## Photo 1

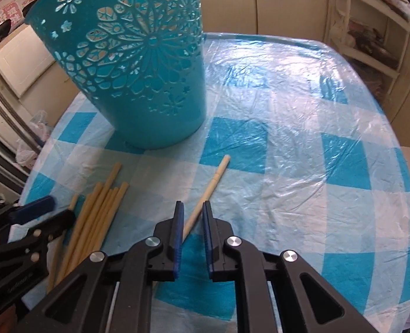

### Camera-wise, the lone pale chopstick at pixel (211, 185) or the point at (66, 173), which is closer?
the lone pale chopstick at pixel (211, 185)

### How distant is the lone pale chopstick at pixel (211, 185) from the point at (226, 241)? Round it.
6 cm

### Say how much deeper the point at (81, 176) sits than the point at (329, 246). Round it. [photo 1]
6 cm

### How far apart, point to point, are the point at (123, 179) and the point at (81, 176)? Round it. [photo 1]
6 cm

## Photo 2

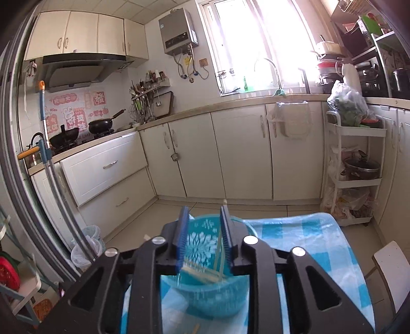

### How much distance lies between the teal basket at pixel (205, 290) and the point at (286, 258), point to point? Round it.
11 cm

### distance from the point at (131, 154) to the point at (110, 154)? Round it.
22 cm

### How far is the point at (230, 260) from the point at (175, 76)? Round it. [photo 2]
185 cm

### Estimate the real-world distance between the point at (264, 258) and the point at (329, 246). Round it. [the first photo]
7 cm

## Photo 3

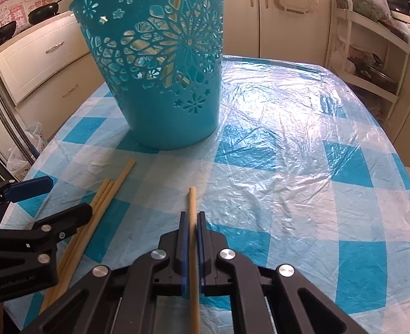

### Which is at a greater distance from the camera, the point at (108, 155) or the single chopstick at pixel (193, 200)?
the point at (108, 155)

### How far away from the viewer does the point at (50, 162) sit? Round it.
19 cm

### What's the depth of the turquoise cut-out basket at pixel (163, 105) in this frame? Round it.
14 cm

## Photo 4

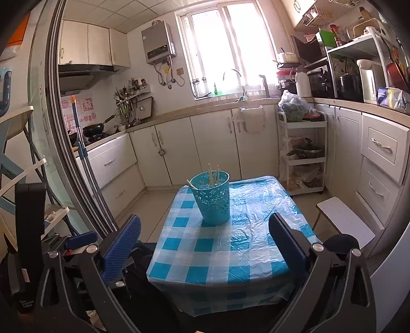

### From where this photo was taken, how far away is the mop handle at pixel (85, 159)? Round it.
56 cm

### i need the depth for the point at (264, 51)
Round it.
136 cm

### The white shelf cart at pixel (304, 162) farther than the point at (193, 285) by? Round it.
68 cm

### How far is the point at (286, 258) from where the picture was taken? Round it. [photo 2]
6 cm

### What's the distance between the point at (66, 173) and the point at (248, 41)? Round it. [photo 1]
35 cm

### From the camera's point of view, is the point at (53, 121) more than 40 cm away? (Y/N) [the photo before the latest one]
Y

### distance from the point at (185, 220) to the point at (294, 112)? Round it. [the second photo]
83 cm

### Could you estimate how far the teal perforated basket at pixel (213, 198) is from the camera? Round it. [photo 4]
48 cm

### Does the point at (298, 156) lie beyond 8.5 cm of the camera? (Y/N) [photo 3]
Y

